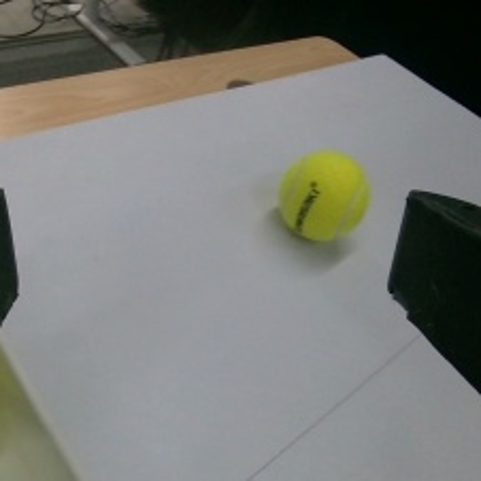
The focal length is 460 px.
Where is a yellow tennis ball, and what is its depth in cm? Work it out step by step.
Pixel: (326, 194)
Endpoints: (324, 150), (324, 241)
Size in pixels = 241 - 150 = 91 px
Physical size ~ 6.6 cm
Depth = focal length * physical size / size in pixels = 460 * 6.6 / 91 = 33.4 cm
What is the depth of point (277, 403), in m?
0.265
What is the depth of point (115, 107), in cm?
47.0
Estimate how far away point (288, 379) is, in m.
0.277
